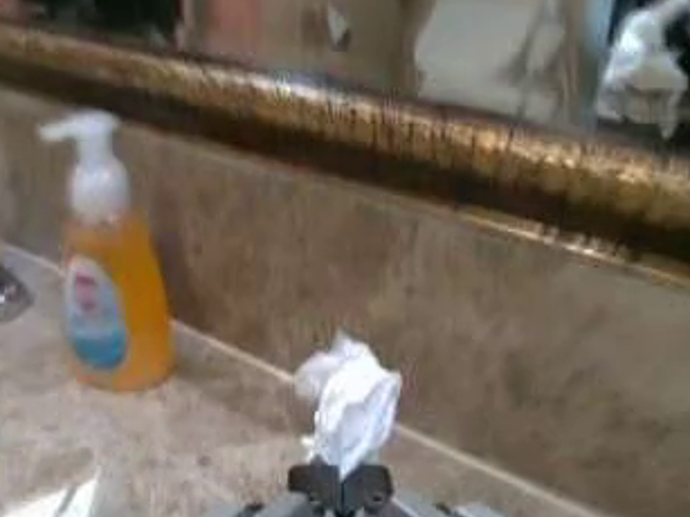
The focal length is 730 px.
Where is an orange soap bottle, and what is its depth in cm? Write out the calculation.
Pixel: (115, 297)
Edges: (63, 259), (151, 245)
Apparent size = sqrt((151 - 63)^2 + (259 - 245)^2) = 89 px
Physical size ≈ 6.5 cm
Distance = focal length * physical size / apparent size = 730 * 6.5 / 89 = 53.3 cm
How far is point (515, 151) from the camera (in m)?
0.40
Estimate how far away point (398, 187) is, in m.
0.47
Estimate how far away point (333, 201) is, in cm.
49.9
